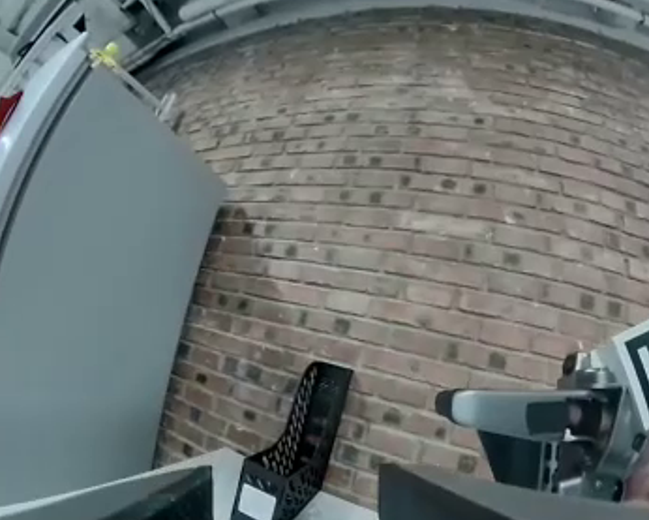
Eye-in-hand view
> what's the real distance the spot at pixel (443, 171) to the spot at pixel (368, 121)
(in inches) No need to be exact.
About 11in apart.
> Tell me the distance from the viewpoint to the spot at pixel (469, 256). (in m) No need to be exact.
About 0.65m.
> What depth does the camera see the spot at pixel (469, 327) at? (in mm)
Estimated at 593mm.
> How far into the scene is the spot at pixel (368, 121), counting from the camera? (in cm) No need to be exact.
Roughly 88cm from the viewpoint.
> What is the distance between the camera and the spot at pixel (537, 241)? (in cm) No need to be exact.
62cm from the camera.
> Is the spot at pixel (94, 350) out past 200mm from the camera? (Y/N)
Y
